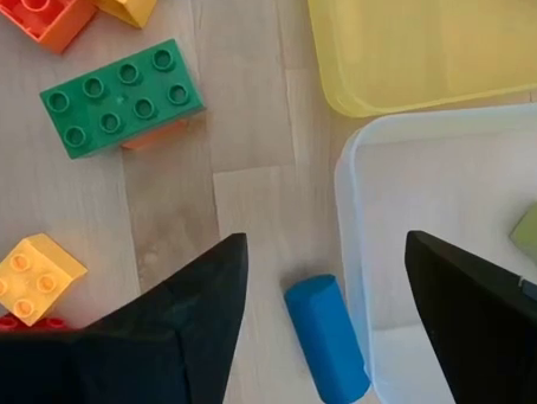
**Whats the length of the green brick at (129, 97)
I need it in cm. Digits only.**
6.3

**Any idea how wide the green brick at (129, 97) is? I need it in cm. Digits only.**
3.2

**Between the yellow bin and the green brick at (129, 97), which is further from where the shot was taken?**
yellow bin

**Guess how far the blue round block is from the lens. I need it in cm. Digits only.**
19.6

